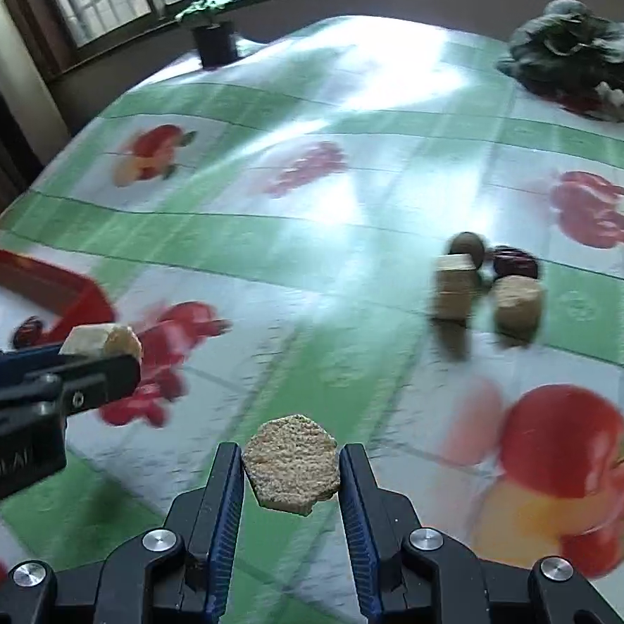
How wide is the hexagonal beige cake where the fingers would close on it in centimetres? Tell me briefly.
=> 2.5 cm
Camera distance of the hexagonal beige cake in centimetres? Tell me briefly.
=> Somewhere near 11.6 cm.
